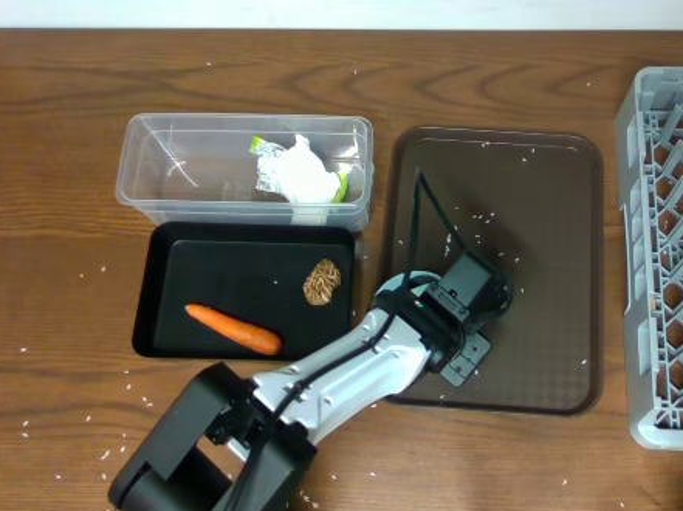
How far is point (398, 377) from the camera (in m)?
0.58
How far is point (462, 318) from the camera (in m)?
0.68
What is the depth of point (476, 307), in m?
0.70
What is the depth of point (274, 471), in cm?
43.3
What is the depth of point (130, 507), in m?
0.45
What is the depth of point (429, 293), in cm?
68.8
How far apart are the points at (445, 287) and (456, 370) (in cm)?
14.9
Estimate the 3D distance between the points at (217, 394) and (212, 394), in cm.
0.3
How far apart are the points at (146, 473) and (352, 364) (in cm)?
15.8
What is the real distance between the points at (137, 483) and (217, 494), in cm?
5.1
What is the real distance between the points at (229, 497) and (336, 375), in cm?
11.6
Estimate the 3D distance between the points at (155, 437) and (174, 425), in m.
0.01
